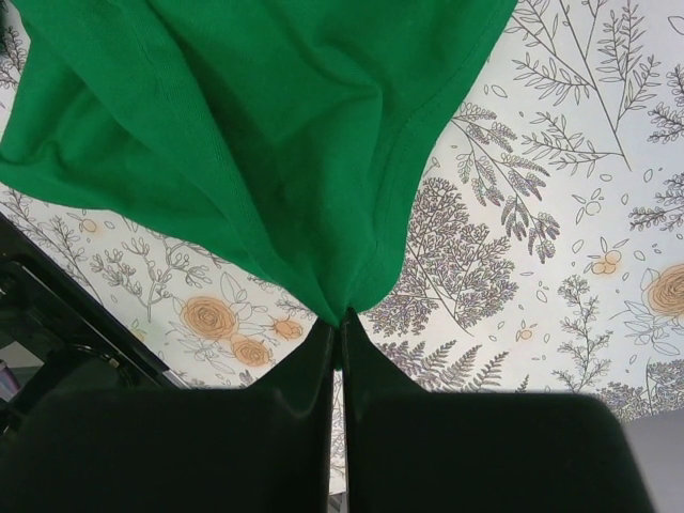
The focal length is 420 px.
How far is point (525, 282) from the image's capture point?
0.844 feet

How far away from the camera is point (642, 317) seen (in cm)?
26.3

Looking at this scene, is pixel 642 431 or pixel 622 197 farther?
pixel 642 431

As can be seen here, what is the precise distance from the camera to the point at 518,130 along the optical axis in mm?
209

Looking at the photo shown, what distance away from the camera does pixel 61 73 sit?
191 mm

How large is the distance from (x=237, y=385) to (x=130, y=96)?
227 mm

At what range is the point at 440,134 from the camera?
21.2 cm

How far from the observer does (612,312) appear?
10.35 inches

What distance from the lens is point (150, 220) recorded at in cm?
23.6

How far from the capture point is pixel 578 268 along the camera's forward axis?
24.9 centimetres

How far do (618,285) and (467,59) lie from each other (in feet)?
0.55

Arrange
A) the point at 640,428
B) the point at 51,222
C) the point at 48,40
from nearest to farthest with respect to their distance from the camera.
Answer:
the point at 48,40, the point at 51,222, the point at 640,428

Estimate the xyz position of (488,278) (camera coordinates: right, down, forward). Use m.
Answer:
(0.090, 0.010, 0.258)

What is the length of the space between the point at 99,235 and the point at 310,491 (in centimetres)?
26.0

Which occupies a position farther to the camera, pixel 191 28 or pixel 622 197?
pixel 622 197

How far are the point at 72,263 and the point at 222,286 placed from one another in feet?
0.34

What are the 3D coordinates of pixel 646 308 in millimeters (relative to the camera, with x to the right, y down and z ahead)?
(190, 29, 259)

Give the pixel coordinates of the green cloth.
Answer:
(246, 128)
